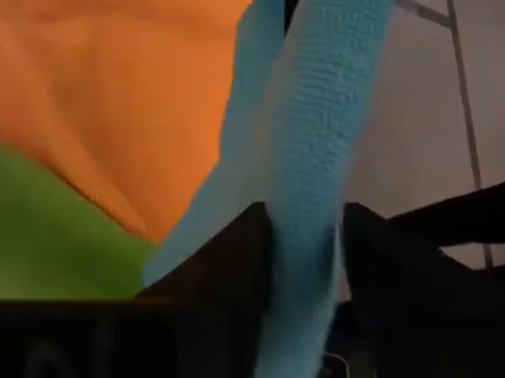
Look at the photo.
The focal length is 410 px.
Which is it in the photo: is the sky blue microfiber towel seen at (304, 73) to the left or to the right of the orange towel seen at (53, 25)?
right

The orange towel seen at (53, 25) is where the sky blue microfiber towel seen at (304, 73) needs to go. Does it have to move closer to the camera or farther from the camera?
farther

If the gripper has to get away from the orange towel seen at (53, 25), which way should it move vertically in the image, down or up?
down

